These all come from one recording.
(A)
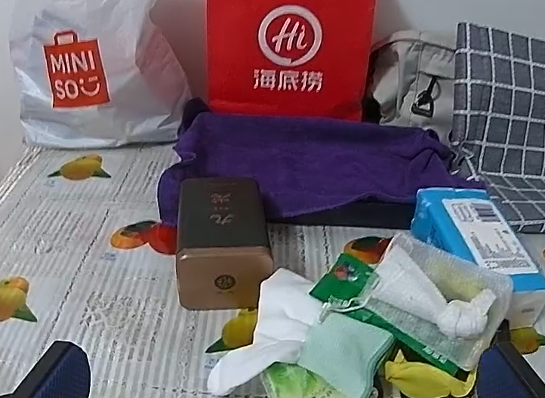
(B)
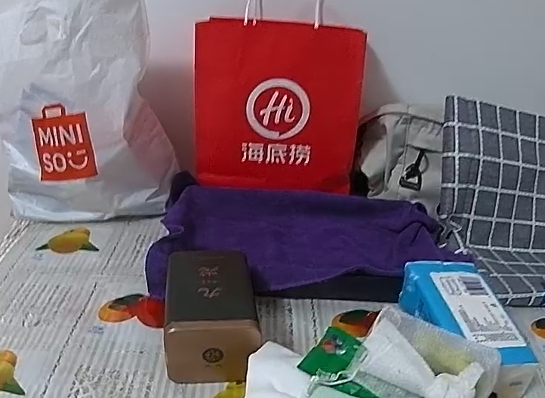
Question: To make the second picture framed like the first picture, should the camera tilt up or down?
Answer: down

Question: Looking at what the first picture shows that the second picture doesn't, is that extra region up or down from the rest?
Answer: down

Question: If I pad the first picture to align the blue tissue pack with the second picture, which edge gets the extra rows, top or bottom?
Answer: top

